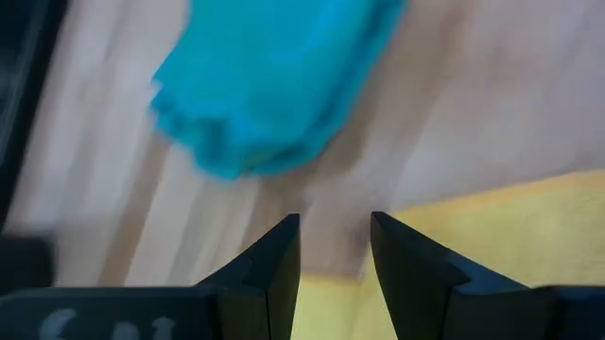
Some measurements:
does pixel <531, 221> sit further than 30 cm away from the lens no
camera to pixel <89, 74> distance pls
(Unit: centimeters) approximately 30.8 cm
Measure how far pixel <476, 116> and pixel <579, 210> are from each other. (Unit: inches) approximately 2.3 in
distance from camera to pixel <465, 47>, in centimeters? approximately 15.5 cm
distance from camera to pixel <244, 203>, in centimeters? approximately 21.1 cm
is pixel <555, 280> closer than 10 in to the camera yes
